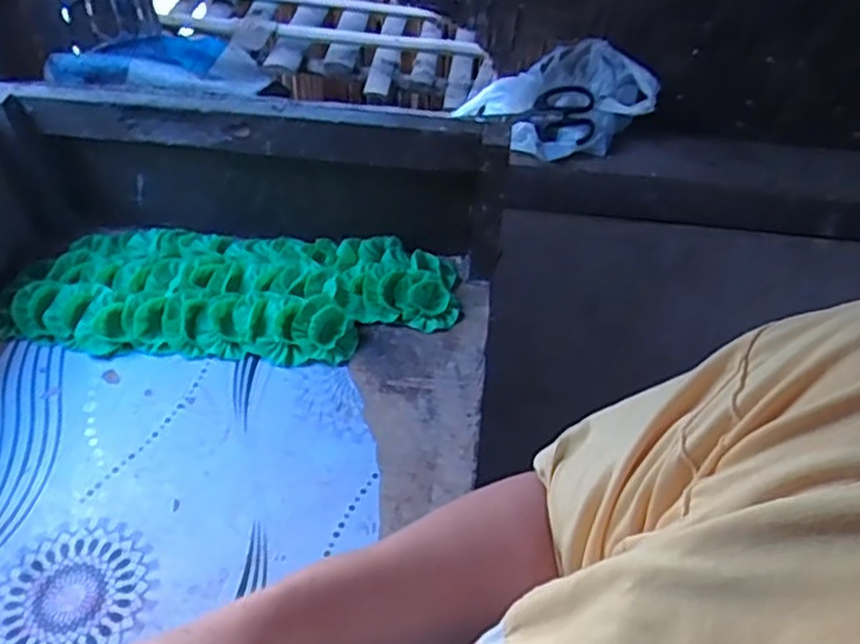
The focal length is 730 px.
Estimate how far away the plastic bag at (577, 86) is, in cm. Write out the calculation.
Endpoints: (452, 114), (659, 85)
True span ≈ 24.4 cm
Span in the image = √((659 - 452)² + (114 - 85)²) = 209 px
Distance = focal length · true span / span in the image = 730 · 24.4 / 209 = 85.2 cm
